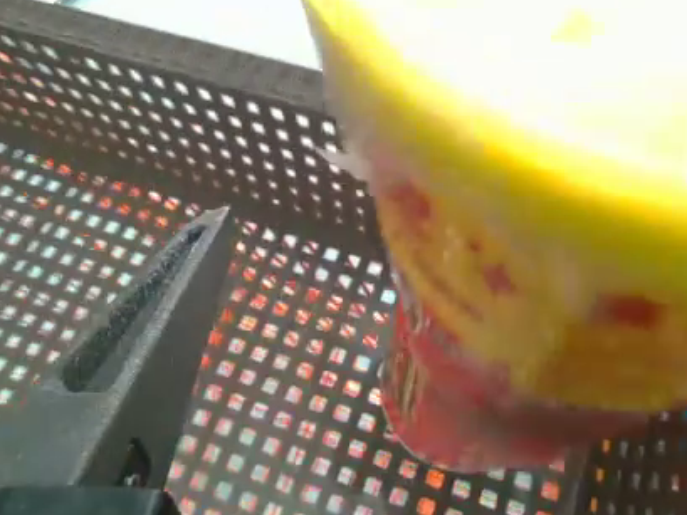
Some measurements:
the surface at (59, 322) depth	273 mm.
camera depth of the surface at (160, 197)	300 mm.
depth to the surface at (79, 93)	261 mm.
